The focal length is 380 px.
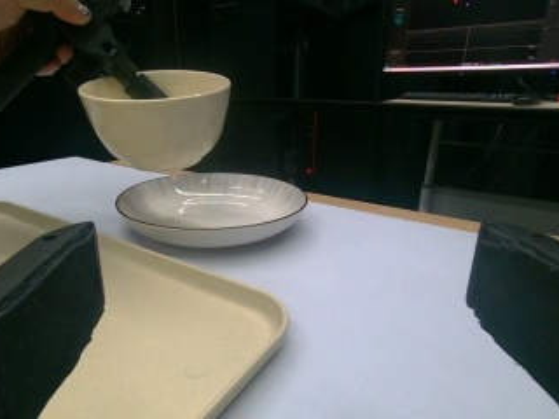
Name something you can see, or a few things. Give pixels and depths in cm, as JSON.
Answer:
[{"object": "dark-rimmed striped plate", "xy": [212, 208], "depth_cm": 40.8}, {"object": "cream bowl", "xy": [158, 119], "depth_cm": 26.6}, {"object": "beige tray", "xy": [168, 332], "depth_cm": 20.6}]

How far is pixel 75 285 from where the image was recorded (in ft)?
0.246

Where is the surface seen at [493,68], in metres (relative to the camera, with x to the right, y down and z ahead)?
(0.828, -0.547, 1.538)

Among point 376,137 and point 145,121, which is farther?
point 376,137

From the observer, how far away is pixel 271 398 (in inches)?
6.77

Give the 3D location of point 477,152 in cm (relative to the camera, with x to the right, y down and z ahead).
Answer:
(85.5, -24.6, 171.2)

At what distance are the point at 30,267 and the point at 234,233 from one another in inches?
8.75

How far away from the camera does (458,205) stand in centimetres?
163.2

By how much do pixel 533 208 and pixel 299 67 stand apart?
3.475ft

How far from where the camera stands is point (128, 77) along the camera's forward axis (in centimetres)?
32.3

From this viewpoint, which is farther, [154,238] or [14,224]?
[14,224]

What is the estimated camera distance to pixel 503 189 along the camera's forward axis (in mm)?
1712

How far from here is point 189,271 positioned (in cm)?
25.4

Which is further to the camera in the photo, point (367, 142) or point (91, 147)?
point (367, 142)

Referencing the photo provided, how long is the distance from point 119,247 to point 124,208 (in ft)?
0.193

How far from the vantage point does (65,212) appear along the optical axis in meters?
0.391

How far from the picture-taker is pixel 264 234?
30.4 cm

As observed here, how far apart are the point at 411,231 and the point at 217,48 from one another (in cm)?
118.1
